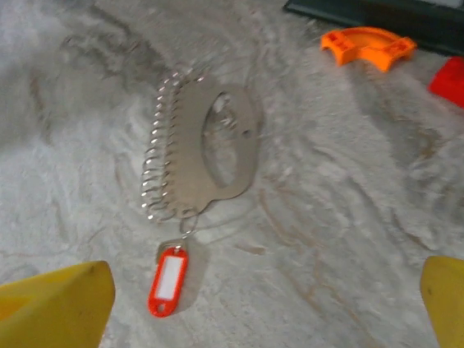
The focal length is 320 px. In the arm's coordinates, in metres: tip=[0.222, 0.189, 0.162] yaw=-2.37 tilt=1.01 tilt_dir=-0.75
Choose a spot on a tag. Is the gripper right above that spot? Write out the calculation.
Tag: at (165, 293)
Spot straight below the gripper: (288, 320)
Error right in the image ≈ -0.088 m
Error up in the image ≈ 0.020 m
Image right, in the arm's axes = (cos(yaw), sin(yaw)) = (cos(-2.37), sin(-2.37)) = (-0.717, -0.697)
Image up, in the arm's axes = (-sin(yaw), cos(yaw)) = (0.697, -0.717)
Move = error right × image right + error up × image up = -0.088 × (-0.717, -0.697) + 0.020 × (0.697, -0.717) = (0.077, 0.047) m
Target = tip + move = (0.222, 0.189) + (0.077, 0.047) = (0.299, 0.236) m
Distance to move = √(0.077² + 0.047²) = 0.090 m
Lined up (within 0.02 m)? 0.090 ≥ 0.02, so no
